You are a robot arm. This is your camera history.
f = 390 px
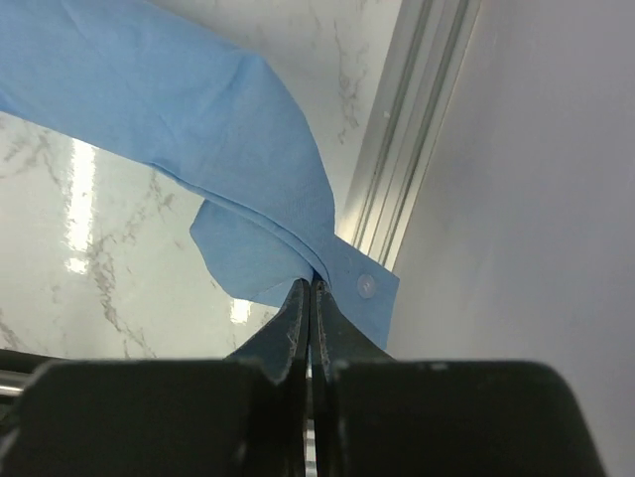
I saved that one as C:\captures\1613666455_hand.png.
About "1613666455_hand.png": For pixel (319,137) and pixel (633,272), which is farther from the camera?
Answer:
Of pixel (319,137) and pixel (633,272), the more distant from the viewpoint is pixel (319,137).
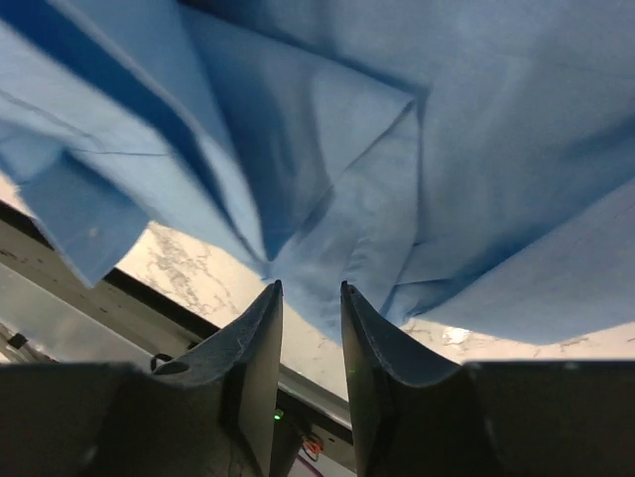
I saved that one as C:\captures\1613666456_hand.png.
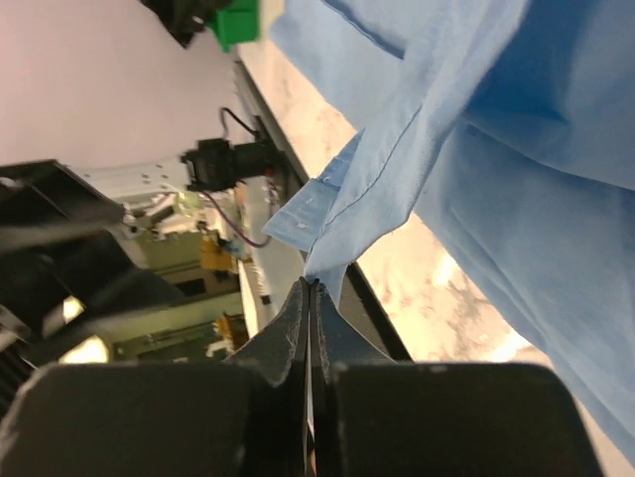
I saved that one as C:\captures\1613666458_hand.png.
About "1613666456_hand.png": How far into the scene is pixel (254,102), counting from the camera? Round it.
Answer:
The camera is separated from pixel (254,102) by 14 cm.
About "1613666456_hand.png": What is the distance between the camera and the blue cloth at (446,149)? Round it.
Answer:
The photo places the blue cloth at (446,149) at a depth of 12 cm.
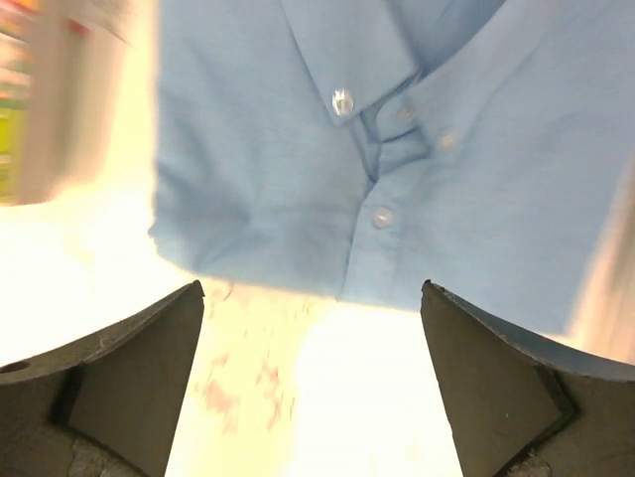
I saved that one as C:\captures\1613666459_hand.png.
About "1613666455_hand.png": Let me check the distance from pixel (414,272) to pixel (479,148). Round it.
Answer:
The distance from pixel (414,272) to pixel (479,148) is 12 cm.
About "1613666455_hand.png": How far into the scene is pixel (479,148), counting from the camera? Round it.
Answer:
The distance between the lens and pixel (479,148) is 28 cm.
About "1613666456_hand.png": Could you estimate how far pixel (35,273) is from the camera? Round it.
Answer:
The z-distance from the camera to pixel (35,273) is 42 cm.
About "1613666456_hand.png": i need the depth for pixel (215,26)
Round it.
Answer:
The camera sees pixel (215,26) at a depth of 12 cm.
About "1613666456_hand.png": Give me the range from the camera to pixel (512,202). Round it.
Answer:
Pixel (512,202) lies at roughly 13 cm from the camera.
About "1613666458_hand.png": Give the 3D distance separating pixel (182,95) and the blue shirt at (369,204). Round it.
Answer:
Measured point to point, pixel (182,95) and the blue shirt at (369,204) are 86 cm apart.
